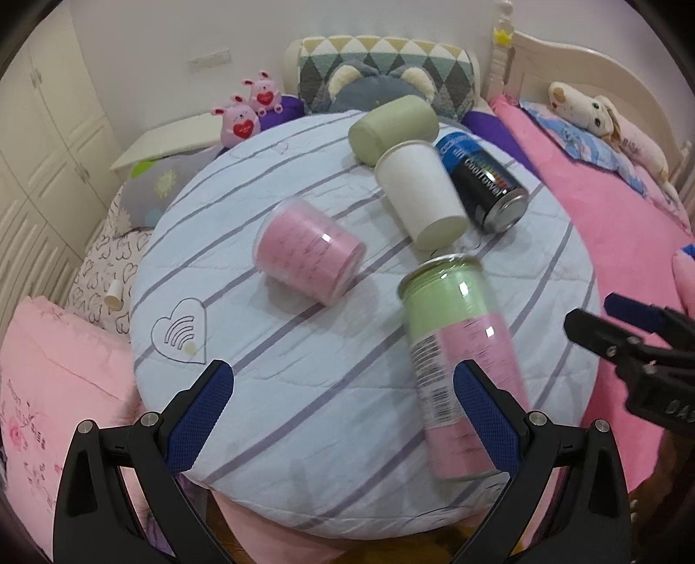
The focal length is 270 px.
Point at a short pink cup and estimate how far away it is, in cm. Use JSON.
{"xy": [308, 256], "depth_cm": 17.9}
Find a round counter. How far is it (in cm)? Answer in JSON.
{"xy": [304, 416], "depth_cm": 16.9}
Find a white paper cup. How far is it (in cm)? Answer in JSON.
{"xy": [421, 195], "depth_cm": 20.7}
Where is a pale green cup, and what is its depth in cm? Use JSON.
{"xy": [391, 121], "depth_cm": 26.6}
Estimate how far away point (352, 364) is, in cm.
18.8
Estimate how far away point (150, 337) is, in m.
0.201
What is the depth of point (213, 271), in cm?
23.6
